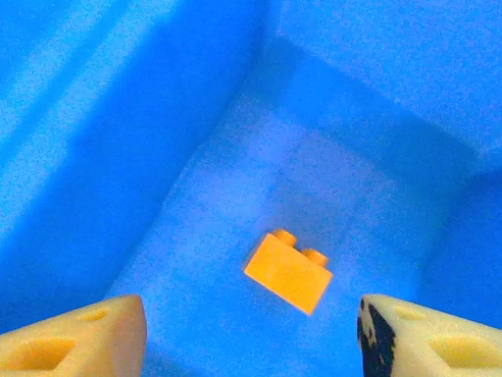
How far must the end effector move forward until its tips are level with the orange brick, in millimeters? Answer: 54 mm.
